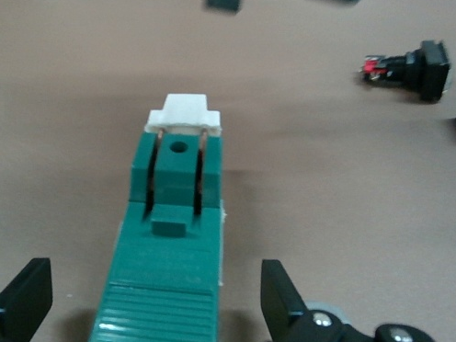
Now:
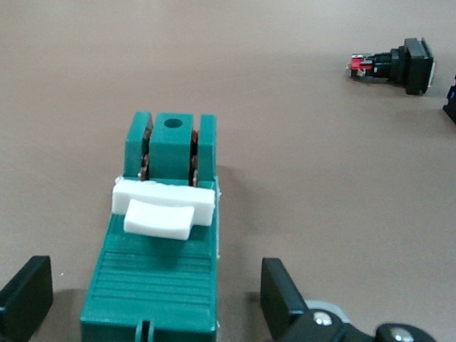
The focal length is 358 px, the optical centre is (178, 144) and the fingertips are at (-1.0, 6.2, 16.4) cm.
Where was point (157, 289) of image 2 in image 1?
[160, 327]
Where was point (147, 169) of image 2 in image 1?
[152, 195]
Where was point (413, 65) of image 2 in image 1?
[428, 71]
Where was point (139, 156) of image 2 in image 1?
[144, 183]
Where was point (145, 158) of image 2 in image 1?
[151, 183]
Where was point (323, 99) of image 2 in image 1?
[333, 105]
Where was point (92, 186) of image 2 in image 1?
[98, 199]
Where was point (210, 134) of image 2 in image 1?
[216, 160]
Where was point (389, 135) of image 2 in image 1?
[399, 147]
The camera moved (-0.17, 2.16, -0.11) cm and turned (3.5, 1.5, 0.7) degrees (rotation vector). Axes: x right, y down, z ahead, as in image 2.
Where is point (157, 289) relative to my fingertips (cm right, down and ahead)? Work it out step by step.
Match in image 1: (160, 327)
Lens distortion: small
Corrected for the turn = (160, 327) rotated by (-3.5, -1.5, -0.7) degrees = (152, 356)
Disparity in y = 356 - 289 = 67 px
Pixels from centre = 356 - 144 = 212 px
Depth = (focal length × move down - pixels from centre × move ahead) / disparity = (358 × 2.16 - 212 × (-0.11)) / 67 = (773.28 - (-23.32)) / 67 = 796.6 / 67 = 11.9 cm
Right of the camera = (x - centre x) × depth / focal length = (157 - 178) × 11.9 / 358 = -0.7 cm
Down from the camera = (y - centre y) × depth / focal length = (289 - 144) × 11.9 / 358 = 4.8 cm
From the fingertips = (right, down, depth) - fingertips = (-0.7, 4.8, 11.9) - (-1.0, 6.2, 16.4) = (0.3, -1.4, -4.5) cm
Is that point where the fingertips would close? maybe
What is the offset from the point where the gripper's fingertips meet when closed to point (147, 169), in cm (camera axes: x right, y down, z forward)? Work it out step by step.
Match in image 1: (152, 195)
Lens distortion: small
Corrected for the turn = (152, 195) rotated by (-3.5, -1.5, -0.7) degrees = (143, 218)
Disparity in y = 218 - 169 = 49 px
Pixels from centre = 218 - 144 = 74 px
Depth = (focal length × move down - pixels from centre × move ahead) / disparity = (358 × 2.16 - 74 × (-0.11)) / 49 = (773.28 - (-8.14)) / 49 = 781.42 / 49 = 15.9 cm
Right of the camera = (x - centre x) × depth / focal length = (147 - 178) × 15.9 / 358 = -1.4 cm
Down from the camera = (y - centre y) × depth / focal length = (169 - 144) × 15.9 / 358 = 1.1 cm
From the fingertips = (right, down, depth) - fingertips = (-1.4, 1.1, 15.9) - (-1.0, 6.2, 16.4) = (-0.4, -5.1, -0.5) cm
Is that point where the fingertips would close? no
